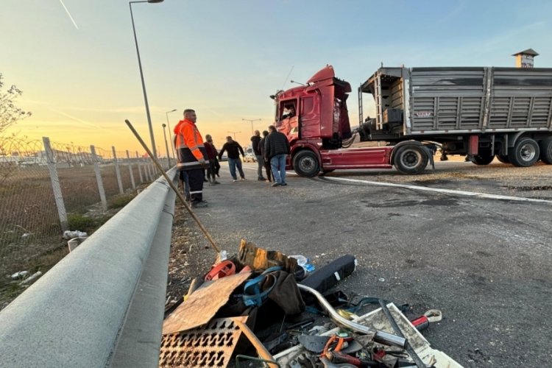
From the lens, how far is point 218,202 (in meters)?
6.23

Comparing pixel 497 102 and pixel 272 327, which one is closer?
pixel 272 327

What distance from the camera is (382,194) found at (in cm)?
577

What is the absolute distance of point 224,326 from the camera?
1.52 m

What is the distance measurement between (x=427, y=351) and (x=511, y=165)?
37.9 ft

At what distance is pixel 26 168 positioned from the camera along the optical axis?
15.9 feet

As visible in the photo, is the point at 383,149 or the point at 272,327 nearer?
the point at 272,327

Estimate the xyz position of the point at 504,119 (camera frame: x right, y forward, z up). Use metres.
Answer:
(7.11, 8.70, 2.01)

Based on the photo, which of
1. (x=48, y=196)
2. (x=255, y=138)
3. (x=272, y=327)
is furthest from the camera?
(x=255, y=138)

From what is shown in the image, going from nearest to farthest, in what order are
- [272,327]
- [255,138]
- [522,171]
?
[272,327]
[522,171]
[255,138]

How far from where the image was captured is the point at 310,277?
210 centimetres

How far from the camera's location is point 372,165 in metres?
9.32

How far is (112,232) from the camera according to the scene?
1.42 metres

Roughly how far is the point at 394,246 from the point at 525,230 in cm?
154

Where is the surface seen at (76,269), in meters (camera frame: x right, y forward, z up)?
(-0.67, 0.94, -0.28)

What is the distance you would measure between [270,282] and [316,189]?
17.7 ft

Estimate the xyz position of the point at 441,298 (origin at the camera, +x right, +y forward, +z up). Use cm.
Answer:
(115, 193, -79)

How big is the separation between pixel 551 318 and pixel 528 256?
100 cm

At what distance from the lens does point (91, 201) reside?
7664 mm

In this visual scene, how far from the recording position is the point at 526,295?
1896 millimetres

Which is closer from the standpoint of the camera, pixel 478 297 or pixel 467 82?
pixel 478 297

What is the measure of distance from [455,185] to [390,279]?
200 inches

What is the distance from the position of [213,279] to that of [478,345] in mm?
1654
